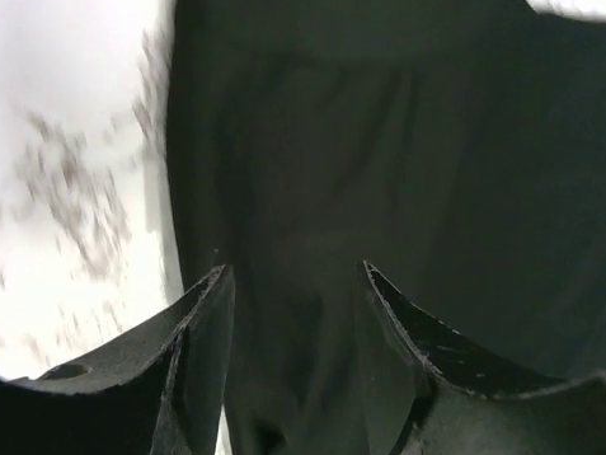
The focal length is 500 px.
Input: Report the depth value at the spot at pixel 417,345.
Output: ~9.0 cm
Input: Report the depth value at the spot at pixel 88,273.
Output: ~17.0 cm
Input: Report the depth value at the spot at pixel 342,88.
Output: ~20.9 cm
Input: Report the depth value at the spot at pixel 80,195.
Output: ~16.2 cm
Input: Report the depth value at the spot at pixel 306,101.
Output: ~20.1 cm
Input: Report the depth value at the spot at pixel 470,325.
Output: ~30.9 cm
